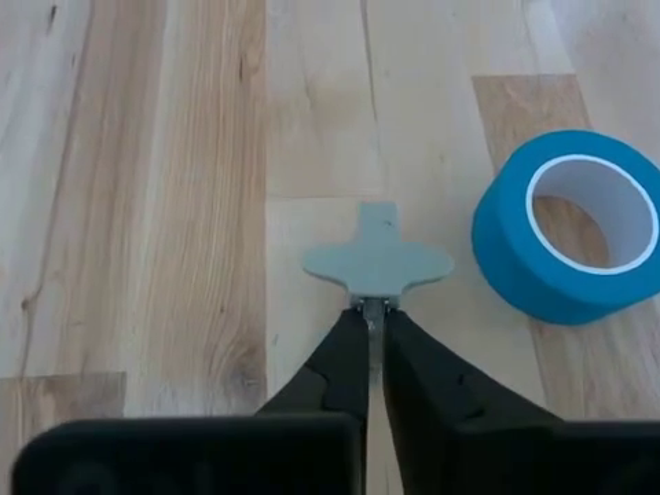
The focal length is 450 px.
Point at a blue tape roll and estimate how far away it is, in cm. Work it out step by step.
Location: (575, 165)
Edge pixels: (533, 139), (618, 309)
Size in pixels = √((618 − 533)² + (309 − 139)²) = 190 px
Actual size ≈ 6.1 cm
Distance from the camera = focal length × actual size ÷ size in pixels = 450 × 6.1 ÷ 190 = 14.4 cm
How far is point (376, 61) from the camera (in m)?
0.19
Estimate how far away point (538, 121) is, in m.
0.18
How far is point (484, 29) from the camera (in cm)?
20.2
